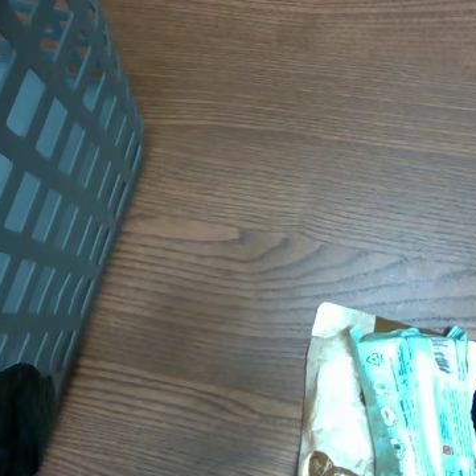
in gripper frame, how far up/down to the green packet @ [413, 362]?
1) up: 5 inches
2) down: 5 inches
2)
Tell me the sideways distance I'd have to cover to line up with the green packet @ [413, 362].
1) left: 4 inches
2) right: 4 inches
2)
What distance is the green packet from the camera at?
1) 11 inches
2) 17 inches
1)
